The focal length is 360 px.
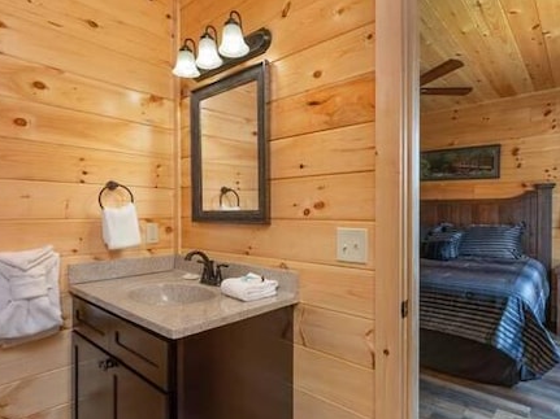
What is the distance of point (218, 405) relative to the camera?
44.2 inches

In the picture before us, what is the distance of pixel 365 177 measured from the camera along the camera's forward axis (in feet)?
3.90

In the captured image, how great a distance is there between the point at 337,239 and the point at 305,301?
0.28 metres

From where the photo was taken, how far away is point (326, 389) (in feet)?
4.21

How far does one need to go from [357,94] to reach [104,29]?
4.40 feet

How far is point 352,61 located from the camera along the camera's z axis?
1.23m

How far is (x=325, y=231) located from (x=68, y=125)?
50.0 inches

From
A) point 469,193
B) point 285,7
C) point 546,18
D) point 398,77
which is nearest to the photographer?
point 398,77

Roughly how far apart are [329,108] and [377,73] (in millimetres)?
215

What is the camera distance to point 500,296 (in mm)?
2290

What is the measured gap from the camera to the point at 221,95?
5.72 ft

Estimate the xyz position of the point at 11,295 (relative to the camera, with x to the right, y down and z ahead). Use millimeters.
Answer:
(-1064, 341, 1447)

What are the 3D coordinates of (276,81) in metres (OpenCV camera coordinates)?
(-0.01, -0.54, 1.49)

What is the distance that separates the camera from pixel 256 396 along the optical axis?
4.08 ft

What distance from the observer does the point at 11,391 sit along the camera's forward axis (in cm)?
151

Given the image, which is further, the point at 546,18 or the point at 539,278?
the point at 539,278

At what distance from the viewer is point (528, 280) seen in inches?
107

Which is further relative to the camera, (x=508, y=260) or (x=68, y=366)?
(x=508, y=260)

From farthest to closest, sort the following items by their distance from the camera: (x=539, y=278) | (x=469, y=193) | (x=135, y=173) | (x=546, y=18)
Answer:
1. (x=469, y=193)
2. (x=539, y=278)
3. (x=546, y=18)
4. (x=135, y=173)

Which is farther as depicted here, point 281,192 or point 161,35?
point 161,35

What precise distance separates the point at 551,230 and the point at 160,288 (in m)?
3.90

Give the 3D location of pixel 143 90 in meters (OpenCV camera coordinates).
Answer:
(-0.71, -0.63, 1.91)

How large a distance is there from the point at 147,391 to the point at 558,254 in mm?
4127
